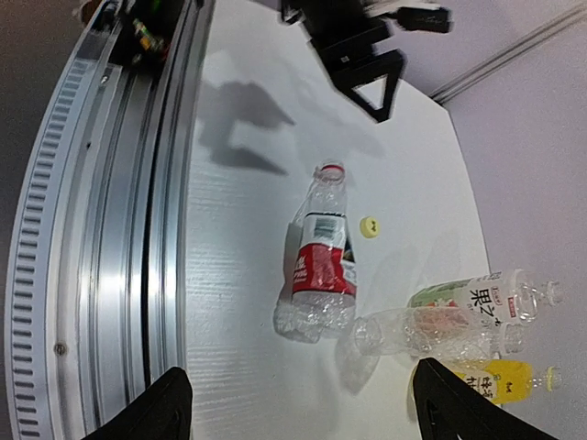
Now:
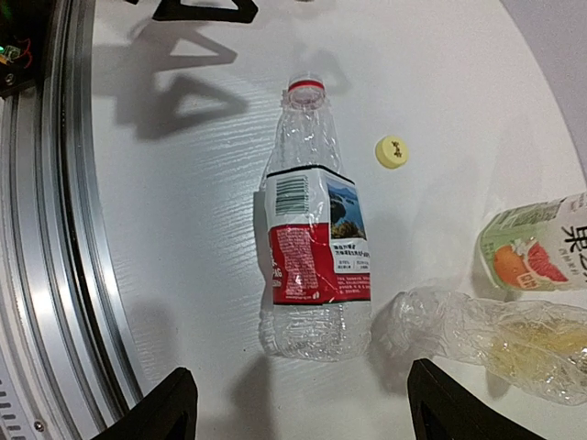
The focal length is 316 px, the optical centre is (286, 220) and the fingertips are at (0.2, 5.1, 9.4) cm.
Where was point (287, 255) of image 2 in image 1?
[316, 261]
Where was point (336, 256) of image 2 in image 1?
[344, 269]
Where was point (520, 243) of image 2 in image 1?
[441, 301]
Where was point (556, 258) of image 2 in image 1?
[464, 310]
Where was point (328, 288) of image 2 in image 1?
[337, 285]
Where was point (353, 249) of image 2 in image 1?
[352, 269]
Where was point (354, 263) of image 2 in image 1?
[352, 277]
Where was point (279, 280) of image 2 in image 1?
[303, 278]
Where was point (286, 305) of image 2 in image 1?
[310, 291]
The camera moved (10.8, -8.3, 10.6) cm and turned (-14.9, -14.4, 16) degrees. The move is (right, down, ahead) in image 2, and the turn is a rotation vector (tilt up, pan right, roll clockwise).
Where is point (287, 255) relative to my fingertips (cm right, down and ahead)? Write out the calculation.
Same point in image 1: (316, 261)
Lens distortion: small
Corrected for the turn = (316, 261) rotated by (14.9, 14.4, -16) degrees = (399, 157)
Shift in x = 399 - 287 = 112 px
Pixels from centre = 399 - 286 = 113 px
Depth = (focal length * move right - pixels from centre * move ahead) / shift = (316 * 10.8 - 113 * 10.6) / 112 = (3412.8 - 1197.8) / 112 = 2215 / 112 = 19.8 cm
Right of the camera = (x - centre x) * depth / focal length = (287 - 286) * 19.8 / 316 = 0.1 cm
Down from the camera = (y - centre y) * depth / focal length = (255 - 220) * 19.8 / 316 = 2.2 cm
From the fingertips = (right, down, depth) - fingertips = (0.1, 2.2, 19.8) - (0.2, 5.1, 9.4) = (-0.1, -2.9, 10.4) cm
Is that point where the fingertips would close? no
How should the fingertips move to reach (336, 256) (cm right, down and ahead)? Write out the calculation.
Same point in image 1: (344, 269)
Lens distortion: small
Corrected for the turn = (344, 269) rotated by (14.9, 14.4, -16) degrees = (432, 156)
Shift in y = 156 - 256 = -100 px
Pixels from centre = 156 - 220 = -64 px
Depth = (focal length * move down - pixels from centre * move ahead) / shift = (316 * (-8.3) - (-64) * 10.6) / (-100) = (-2622.8 - (-678.4)) / (-100) = -1944.4 / (-100) = 19.4 cm
Right of the camera = (x - centre x) * depth / focal length = (336 - 286) * 19.4 / 316 = 3.1 cm
Down from the camera = (y - centre y) * depth / focal length = (256 - 220) * 19.4 / 316 = 2.2 cm
From the fingertips = (right, down, depth) - fingertips = (3.1, 2.2, 19.4) - (0.2, 5.1, 9.4) = (2.9, -2.9, 10.0) cm
Is that point where the fingertips would close? no
